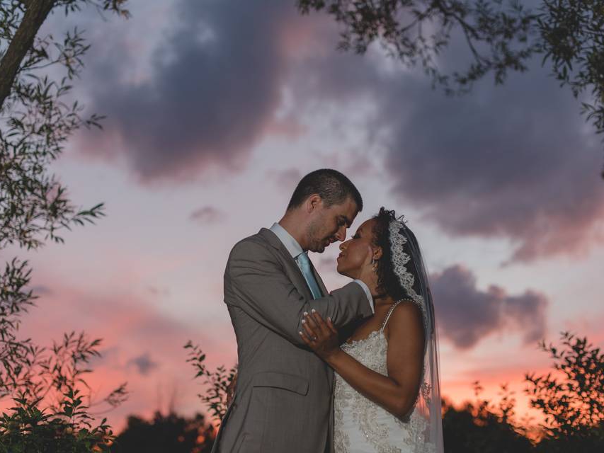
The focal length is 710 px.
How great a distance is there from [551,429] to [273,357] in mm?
5622

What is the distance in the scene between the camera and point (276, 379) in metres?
4.01

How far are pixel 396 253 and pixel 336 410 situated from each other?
1.24 meters

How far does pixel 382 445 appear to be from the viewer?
479cm

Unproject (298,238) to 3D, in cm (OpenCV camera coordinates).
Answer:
(-2, 8, 463)

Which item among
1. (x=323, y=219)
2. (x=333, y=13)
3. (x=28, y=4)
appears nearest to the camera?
(x=323, y=219)

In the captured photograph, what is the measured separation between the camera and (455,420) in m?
10.9

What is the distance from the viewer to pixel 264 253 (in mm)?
4315

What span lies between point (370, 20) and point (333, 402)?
9.62m

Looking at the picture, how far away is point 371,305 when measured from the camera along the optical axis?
4.15 metres

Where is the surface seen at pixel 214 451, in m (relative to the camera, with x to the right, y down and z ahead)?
(-0.52, 1.32, 4.17)

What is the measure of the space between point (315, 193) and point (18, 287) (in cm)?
462

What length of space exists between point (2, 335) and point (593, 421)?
22.4 feet

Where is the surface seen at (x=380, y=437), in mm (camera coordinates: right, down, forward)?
(533, 1429, 4807)

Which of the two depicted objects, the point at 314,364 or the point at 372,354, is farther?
the point at 372,354

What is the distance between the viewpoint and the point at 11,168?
8.20 metres

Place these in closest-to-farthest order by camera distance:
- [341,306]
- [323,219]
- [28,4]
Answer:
[341,306] → [323,219] → [28,4]

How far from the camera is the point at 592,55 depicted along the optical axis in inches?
345

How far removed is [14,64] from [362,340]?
4929 mm

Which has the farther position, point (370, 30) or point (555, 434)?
point (370, 30)

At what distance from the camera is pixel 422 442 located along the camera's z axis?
16.1ft

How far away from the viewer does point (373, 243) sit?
212 inches

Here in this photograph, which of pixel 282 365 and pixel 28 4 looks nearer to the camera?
pixel 282 365
